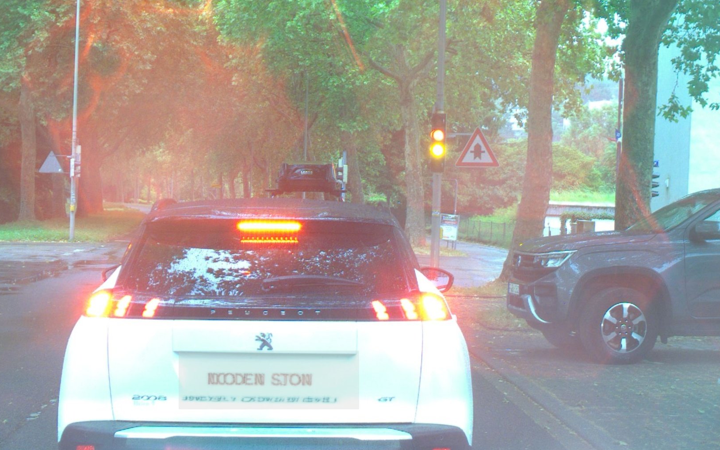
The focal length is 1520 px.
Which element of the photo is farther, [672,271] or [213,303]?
[672,271]

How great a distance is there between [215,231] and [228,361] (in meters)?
0.61

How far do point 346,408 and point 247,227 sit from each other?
81 centimetres

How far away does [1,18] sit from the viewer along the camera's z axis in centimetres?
5490

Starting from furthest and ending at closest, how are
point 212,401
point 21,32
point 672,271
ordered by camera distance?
point 21,32, point 672,271, point 212,401

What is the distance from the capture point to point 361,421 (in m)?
5.97

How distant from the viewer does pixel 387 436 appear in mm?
5963

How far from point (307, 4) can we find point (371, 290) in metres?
40.3

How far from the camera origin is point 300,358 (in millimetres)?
5934

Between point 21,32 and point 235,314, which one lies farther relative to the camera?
point 21,32

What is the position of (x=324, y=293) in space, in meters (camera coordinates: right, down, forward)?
(-0.14, 0.27, 6.01)

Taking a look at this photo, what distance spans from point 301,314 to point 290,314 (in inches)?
1.9

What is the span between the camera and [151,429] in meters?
5.99

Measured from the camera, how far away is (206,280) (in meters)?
6.01

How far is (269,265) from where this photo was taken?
6.00m

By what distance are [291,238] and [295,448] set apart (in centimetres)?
94

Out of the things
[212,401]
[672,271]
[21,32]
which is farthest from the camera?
[21,32]

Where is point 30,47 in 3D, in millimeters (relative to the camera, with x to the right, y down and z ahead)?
(-11864, -6337, 54473)

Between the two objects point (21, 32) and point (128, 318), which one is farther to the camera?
point (21, 32)

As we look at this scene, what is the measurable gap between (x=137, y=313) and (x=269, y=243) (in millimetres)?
588

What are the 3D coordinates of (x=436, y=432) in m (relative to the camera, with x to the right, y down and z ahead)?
(0.31, 0.82, 6.06)

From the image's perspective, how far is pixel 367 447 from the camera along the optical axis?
600cm

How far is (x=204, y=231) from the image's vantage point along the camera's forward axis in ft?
20.3
